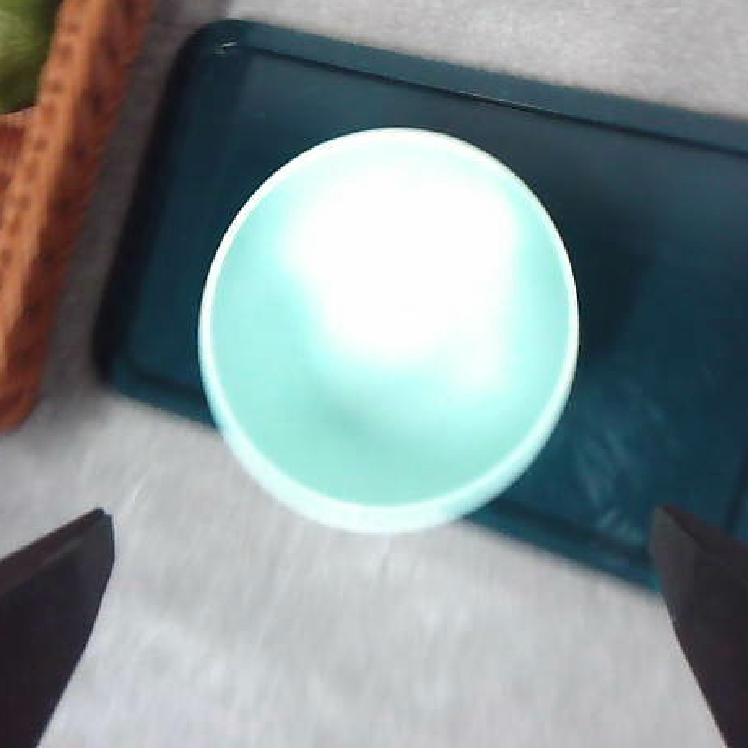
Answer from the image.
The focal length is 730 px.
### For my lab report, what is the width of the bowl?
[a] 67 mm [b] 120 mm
[b] 120 mm

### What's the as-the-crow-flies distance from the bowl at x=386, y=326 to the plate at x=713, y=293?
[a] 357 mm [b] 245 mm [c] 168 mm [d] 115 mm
[d] 115 mm

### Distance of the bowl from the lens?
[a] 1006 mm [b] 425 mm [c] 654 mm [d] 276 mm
[d] 276 mm

